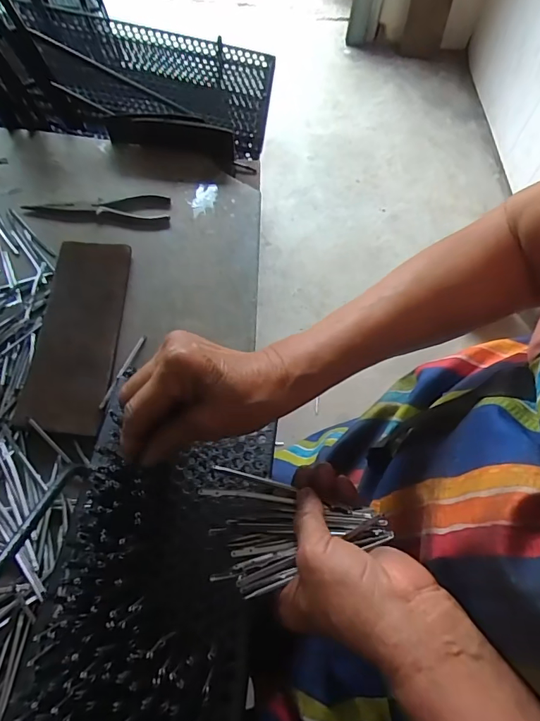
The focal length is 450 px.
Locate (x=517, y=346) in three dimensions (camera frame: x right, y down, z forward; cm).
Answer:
(23.3, -1.3, 41.8)

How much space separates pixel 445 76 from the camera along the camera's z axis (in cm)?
186.9

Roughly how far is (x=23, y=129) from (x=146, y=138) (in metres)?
0.192

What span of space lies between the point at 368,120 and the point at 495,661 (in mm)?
1749

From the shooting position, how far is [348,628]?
24.0cm

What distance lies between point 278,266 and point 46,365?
0.857 m

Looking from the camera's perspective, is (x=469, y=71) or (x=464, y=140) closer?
(x=464, y=140)

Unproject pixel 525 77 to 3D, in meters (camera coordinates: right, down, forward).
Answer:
(0.768, -0.848, 1.338)

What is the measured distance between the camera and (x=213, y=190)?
0.636 metres

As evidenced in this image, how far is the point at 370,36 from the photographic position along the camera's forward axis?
5.734 ft

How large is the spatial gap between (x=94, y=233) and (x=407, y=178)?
120.8cm

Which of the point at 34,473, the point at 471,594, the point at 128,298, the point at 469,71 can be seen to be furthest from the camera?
the point at 469,71

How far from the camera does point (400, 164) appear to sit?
1499 mm

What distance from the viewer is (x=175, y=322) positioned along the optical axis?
1.741ft

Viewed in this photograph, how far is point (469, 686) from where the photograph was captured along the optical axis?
0.713 ft

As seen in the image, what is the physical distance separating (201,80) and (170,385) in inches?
26.47

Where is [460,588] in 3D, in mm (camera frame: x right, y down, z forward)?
(110, 132, 257)

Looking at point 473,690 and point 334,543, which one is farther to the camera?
point 334,543

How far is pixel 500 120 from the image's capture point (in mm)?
1504

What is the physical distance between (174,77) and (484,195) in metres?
1.126

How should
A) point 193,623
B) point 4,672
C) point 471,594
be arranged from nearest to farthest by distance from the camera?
point 471,594 < point 193,623 < point 4,672

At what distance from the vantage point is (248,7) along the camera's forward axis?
206.3 centimetres

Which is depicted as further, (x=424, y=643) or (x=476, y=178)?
(x=476, y=178)
